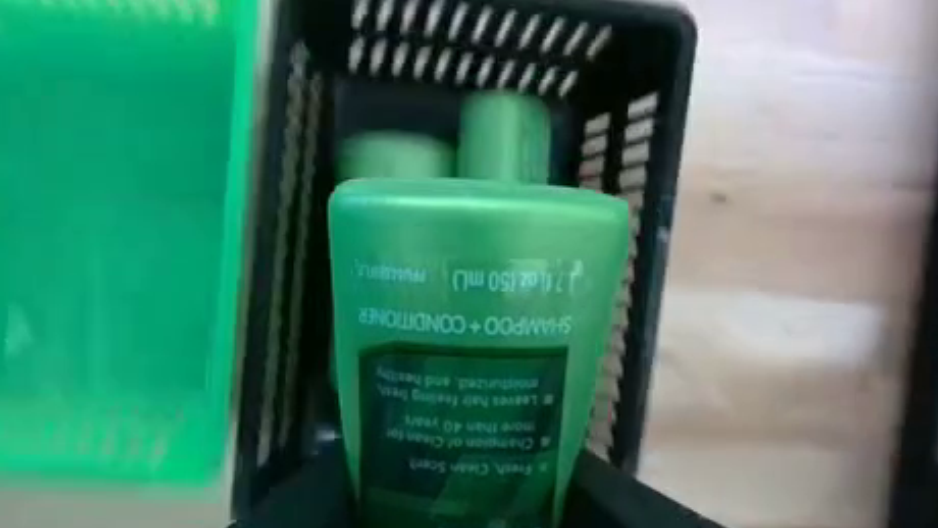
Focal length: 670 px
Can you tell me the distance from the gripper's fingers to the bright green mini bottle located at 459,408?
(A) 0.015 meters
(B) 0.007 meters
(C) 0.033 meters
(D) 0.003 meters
C
